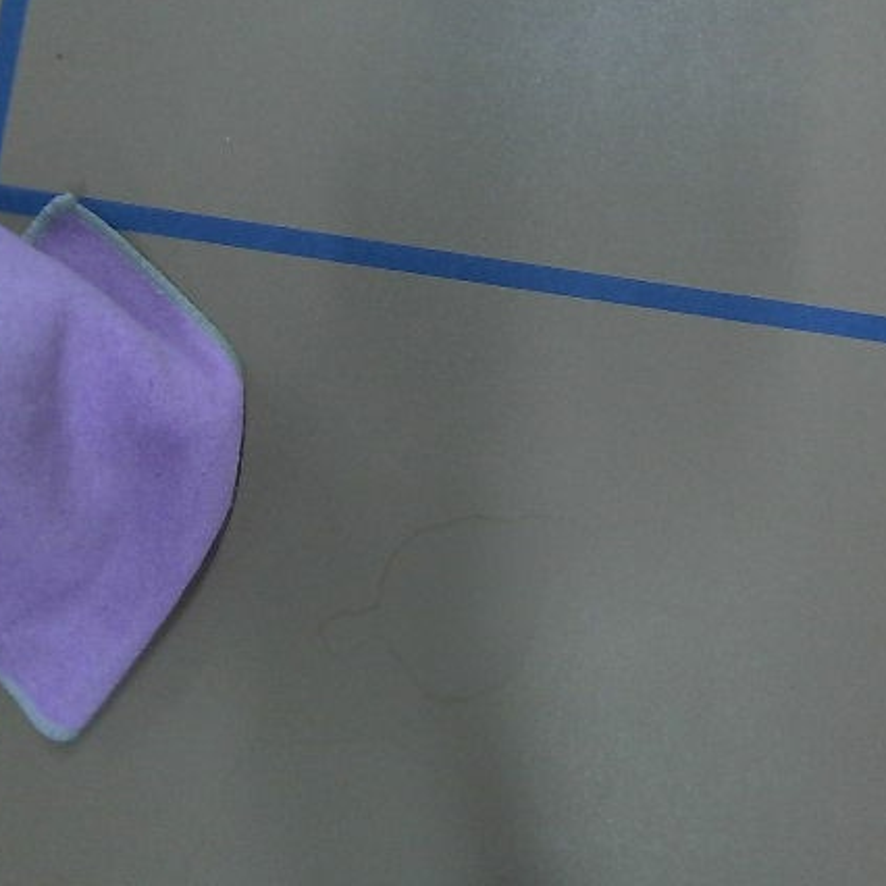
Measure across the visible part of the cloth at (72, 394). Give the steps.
Physical span: about 19.5 cm
Edges: (72, 200), (72, 737)
Apparent span = 737 - 200 = 537 px
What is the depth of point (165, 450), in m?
0.331
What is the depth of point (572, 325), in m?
0.365
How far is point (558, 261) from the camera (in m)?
0.366
